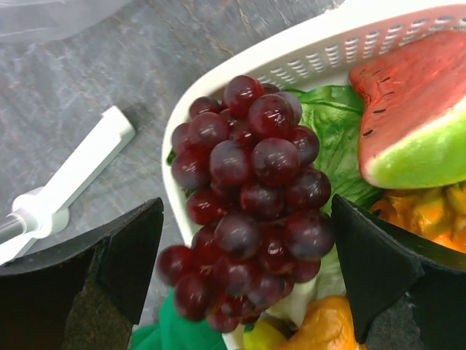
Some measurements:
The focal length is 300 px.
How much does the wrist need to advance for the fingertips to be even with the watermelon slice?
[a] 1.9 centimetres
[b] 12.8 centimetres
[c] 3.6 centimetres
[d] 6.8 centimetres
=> a
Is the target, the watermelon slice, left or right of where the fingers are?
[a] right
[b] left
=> a
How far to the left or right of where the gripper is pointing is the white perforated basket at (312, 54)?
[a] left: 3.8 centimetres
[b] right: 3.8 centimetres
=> b
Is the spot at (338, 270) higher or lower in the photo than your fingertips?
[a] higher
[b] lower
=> b
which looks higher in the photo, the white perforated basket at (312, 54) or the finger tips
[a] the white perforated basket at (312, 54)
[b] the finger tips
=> a
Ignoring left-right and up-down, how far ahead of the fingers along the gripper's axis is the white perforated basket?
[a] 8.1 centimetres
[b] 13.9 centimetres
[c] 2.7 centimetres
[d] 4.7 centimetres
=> a
